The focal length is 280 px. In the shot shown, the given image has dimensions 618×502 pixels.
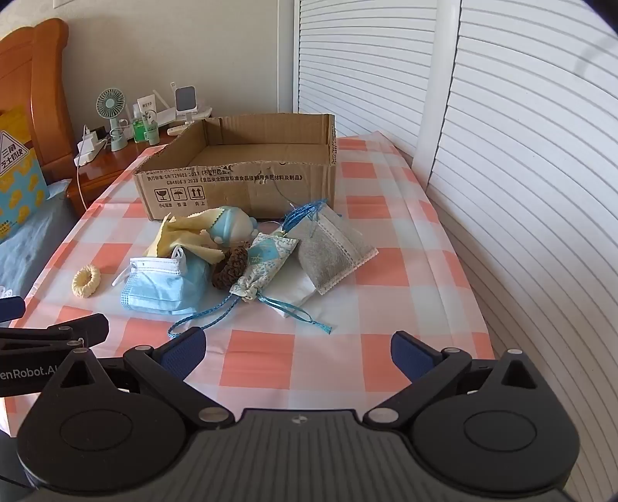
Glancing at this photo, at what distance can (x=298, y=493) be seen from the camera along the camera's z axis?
1.41 inches

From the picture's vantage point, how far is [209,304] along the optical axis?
0.864ft

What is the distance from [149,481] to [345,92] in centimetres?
85.1

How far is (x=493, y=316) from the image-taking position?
1.268 feet

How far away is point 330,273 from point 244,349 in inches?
3.99

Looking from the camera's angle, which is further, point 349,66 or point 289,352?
point 349,66

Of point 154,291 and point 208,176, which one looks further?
point 208,176

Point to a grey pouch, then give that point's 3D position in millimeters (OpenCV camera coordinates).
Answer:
[332,251], at (31, -12, 266)

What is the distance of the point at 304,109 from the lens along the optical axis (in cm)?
97.2

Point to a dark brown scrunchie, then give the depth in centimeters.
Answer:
(230, 267), 25.2 centimeters

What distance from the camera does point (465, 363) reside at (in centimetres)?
7.6

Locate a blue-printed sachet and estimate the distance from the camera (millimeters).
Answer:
(267, 263), 263 millimeters

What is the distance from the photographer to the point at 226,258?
0.272 meters

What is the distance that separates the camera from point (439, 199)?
0.456 meters

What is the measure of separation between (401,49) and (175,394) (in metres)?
0.647

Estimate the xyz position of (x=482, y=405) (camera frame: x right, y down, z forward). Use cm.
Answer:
(4.4, 3.4, 5.3)

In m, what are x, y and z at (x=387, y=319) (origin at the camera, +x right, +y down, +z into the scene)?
(0.080, 0.049, 0.250)

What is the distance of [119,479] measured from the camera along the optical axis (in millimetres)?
32

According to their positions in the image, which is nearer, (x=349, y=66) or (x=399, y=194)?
(x=399, y=194)

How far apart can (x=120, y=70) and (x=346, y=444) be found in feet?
3.912
